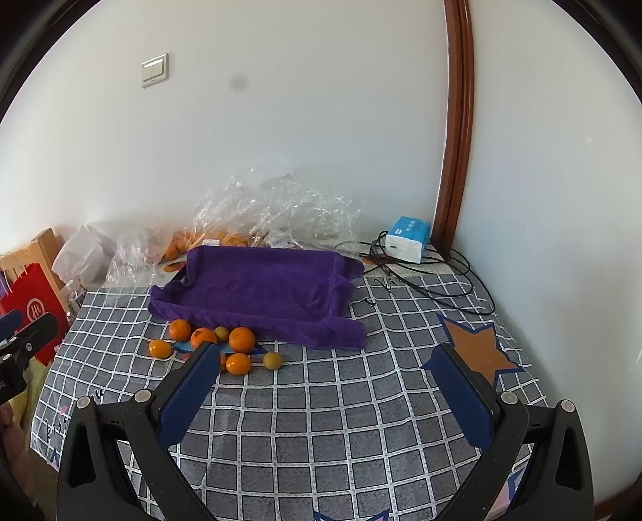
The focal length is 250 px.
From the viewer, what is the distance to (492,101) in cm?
37.2

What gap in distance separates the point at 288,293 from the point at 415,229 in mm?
339

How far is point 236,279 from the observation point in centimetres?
48.5

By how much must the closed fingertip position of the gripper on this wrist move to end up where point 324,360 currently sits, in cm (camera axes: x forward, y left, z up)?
(21.0, 0.4, -9.0)

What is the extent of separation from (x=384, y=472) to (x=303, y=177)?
621 mm

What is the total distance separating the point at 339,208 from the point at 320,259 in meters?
0.124

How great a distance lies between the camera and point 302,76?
1.484 feet

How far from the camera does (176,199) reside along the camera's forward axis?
1.905 ft

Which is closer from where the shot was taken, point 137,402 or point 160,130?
point 137,402

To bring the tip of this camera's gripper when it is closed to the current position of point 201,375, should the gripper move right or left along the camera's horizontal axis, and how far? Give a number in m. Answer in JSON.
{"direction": "left", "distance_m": 0.051}

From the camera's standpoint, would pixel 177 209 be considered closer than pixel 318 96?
No

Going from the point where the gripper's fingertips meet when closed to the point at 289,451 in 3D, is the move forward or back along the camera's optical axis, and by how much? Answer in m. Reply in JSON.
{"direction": "forward", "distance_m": 0.099}

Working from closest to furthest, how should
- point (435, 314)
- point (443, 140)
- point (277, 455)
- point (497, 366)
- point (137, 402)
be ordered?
point (137, 402) < point (277, 455) < point (497, 366) < point (435, 314) < point (443, 140)

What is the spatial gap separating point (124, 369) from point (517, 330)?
74.7 centimetres

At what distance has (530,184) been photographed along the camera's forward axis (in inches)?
13.25

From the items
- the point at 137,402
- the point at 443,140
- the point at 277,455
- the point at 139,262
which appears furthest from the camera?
the point at 443,140

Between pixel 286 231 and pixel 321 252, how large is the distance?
112 mm

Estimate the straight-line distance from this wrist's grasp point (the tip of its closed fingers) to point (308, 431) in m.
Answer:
0.195

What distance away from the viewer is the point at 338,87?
475 mm

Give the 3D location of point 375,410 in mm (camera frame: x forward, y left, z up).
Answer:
(270, -62, -172)

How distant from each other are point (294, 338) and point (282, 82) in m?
0.566

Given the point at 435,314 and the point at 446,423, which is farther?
the point at 435,314

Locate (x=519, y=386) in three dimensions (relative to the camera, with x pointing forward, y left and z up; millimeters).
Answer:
(273, -310, -181)

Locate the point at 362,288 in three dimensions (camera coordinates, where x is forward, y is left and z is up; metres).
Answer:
(0.467, -0.069, -0.030)

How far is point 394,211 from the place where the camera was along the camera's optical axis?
66.6cm

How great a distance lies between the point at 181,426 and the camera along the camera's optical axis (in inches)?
2.52

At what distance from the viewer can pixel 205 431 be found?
0.235 meters
